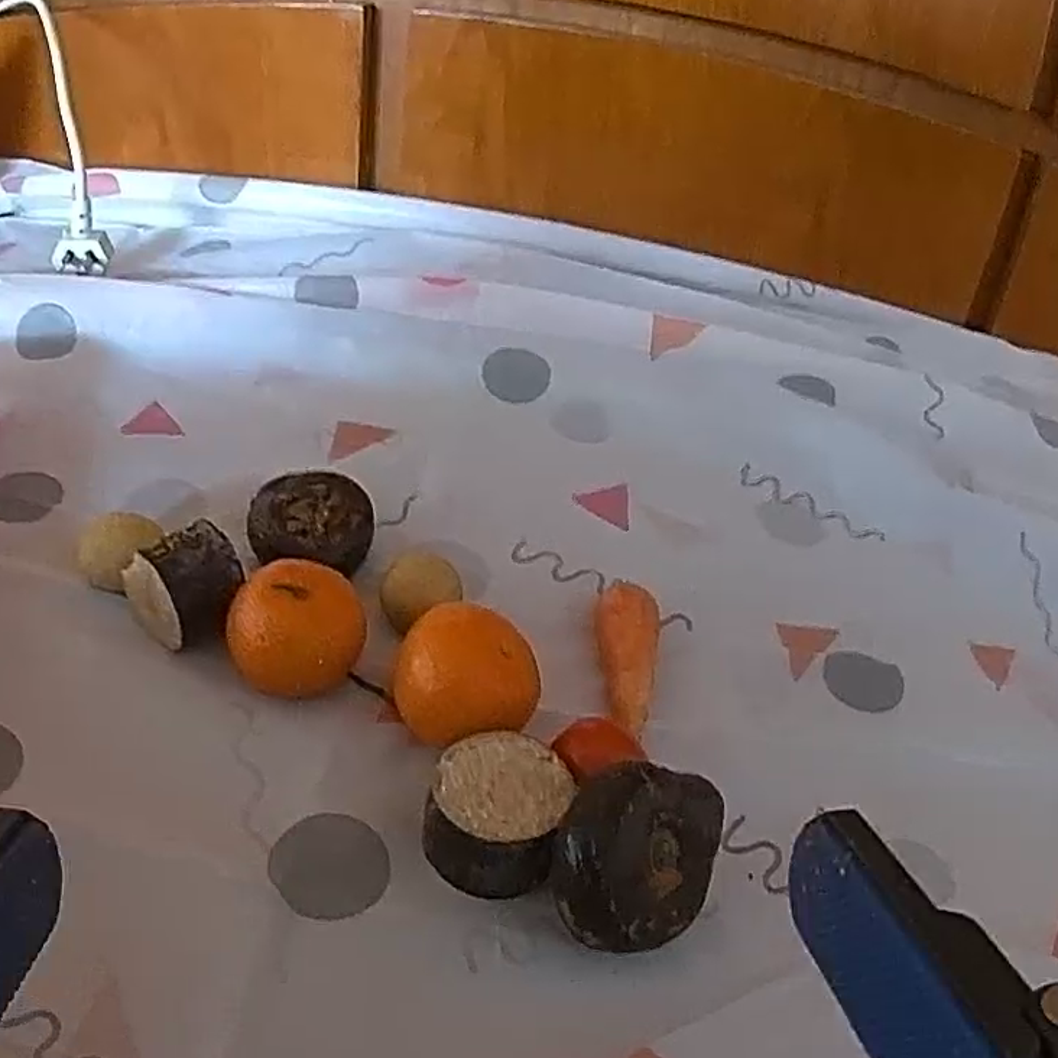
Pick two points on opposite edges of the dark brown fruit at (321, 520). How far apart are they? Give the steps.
True size: about 4.0 cm
Edges: (249, 511), (373, 527)
Size in the image = sqrt((373 - 249)^2 + (527 - 511)^2) = 125 px
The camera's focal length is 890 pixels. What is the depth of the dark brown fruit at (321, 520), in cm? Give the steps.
Depth = focal length * true size / size in the image = 890 * 4.0 / 125 = 28.5 cm
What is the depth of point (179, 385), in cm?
36.7
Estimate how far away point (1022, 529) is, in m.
0.309
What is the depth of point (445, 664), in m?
0.228
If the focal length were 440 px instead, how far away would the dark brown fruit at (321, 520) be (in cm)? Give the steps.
Depth = focal length * true size / size in the image = 440 * 4.0 / 125 = 14.1 cm
